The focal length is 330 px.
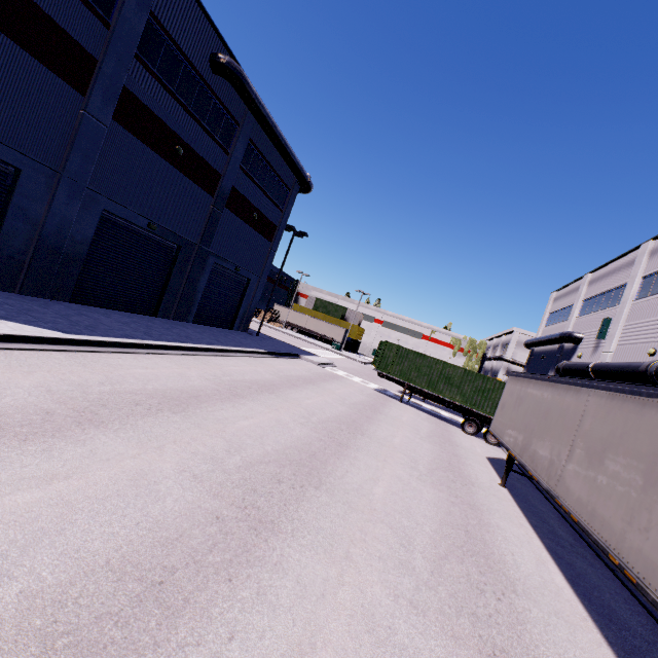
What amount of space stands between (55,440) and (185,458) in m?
1.97

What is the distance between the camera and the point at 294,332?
189ft

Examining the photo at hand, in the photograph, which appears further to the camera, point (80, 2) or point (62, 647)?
point (80, 2)

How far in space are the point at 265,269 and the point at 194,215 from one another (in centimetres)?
923

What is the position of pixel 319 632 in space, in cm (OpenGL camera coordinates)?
(-10, -326, -353)

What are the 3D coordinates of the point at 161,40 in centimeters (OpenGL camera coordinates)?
(-737, 1272, -1452)

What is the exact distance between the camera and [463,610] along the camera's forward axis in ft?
15.3

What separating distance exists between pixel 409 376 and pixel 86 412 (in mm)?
18702

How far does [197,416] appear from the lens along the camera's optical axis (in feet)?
26.1

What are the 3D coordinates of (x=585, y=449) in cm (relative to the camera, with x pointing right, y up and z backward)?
(531, -250, -680)

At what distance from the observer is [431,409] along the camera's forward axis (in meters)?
24.3

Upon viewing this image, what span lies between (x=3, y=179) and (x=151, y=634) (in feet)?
49.9

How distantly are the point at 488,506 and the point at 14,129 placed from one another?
62.4 feet

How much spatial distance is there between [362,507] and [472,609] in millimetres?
2311

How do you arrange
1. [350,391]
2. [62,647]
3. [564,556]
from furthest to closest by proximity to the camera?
[350,391]
[564,556]
[62,647]

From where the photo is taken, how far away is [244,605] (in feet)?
11.6

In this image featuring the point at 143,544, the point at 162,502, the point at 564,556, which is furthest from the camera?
the point at 564,556

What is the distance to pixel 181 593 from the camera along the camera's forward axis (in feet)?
11.2

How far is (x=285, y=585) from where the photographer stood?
398 cm

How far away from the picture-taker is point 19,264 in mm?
12398

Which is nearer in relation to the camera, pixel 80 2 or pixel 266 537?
pixel 266 537

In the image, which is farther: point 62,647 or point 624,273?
point 624,273

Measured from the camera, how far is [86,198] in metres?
13.8
